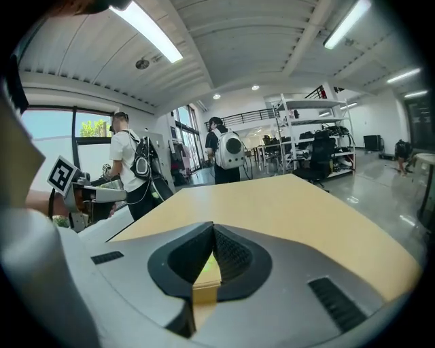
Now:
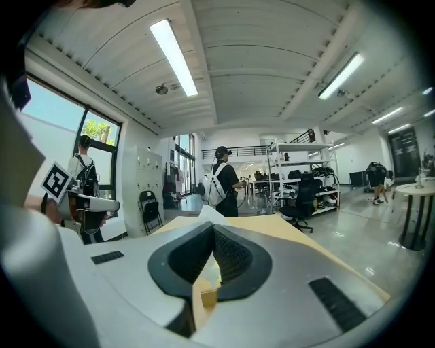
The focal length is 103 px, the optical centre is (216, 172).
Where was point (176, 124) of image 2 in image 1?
[169, 97]
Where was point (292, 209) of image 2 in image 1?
[307, 171]
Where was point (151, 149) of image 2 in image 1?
[149, 129]
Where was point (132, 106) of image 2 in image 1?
[119, 92]
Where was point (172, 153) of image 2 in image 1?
[173, 130]
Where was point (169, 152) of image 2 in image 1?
[170, 129]
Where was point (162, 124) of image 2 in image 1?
[155, 102]
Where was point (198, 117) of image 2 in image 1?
[192, 85]
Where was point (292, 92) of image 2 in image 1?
[292, 43]
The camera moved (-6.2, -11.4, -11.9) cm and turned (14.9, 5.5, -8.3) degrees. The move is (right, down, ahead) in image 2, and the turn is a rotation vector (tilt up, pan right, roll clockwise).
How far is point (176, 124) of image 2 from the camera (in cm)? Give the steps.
Same point in image 1: (169, 97)
Lens distortion: too large to triangulate
Depth ≈ 276.2 cm
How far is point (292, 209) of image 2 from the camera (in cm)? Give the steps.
Same point in image 1: (307, 171)
Lens distortion: too large to triangulate
Depth ≈ 161.0 cm
